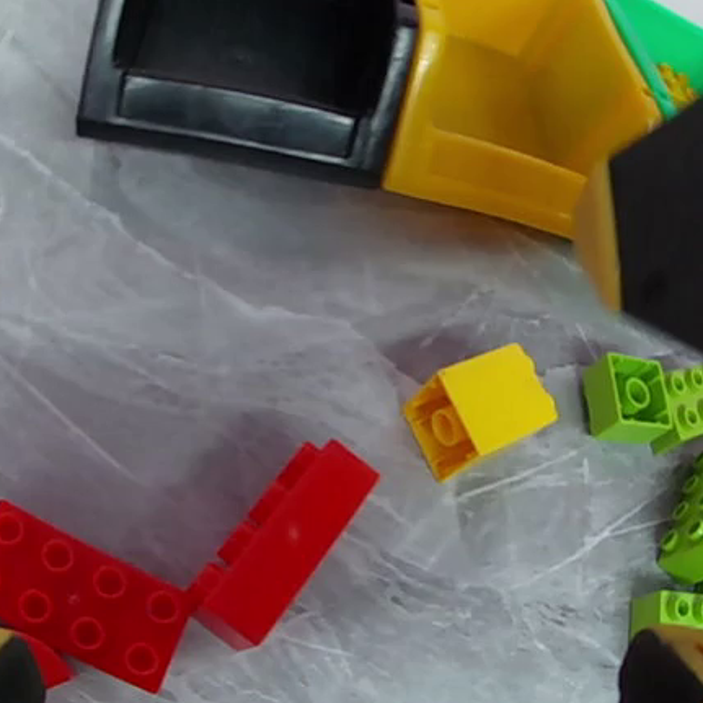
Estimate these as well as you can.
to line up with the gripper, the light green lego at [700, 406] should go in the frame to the left.
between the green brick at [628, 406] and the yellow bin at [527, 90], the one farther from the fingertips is the yellow bin.
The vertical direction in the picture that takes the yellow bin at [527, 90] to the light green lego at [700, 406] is down.
